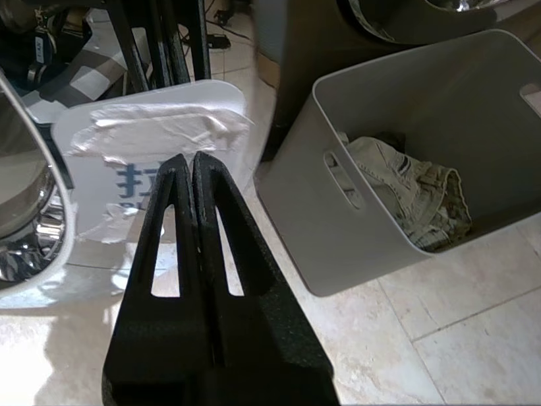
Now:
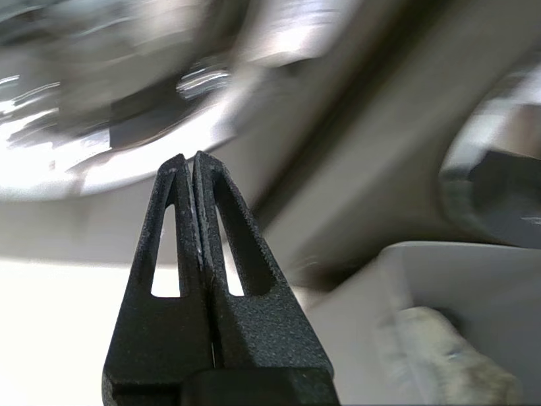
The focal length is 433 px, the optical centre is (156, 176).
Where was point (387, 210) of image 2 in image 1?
[298, 53]
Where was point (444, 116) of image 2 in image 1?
out of view
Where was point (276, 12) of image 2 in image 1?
out of view
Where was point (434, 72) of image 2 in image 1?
out of view
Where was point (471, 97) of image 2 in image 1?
out of view
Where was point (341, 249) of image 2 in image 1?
[270, 110]
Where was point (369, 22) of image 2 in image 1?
out of view
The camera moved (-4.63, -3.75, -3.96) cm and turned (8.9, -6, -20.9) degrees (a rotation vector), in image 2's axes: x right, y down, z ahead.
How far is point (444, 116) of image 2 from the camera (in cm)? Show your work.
Same point in image 1: out of view, so can't triangulate
Depth by eye ~ 46.3 cm
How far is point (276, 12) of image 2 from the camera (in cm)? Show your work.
Same point in image 1: out of view, so can't triangulate
Depth by eye ~ 37.4 cm
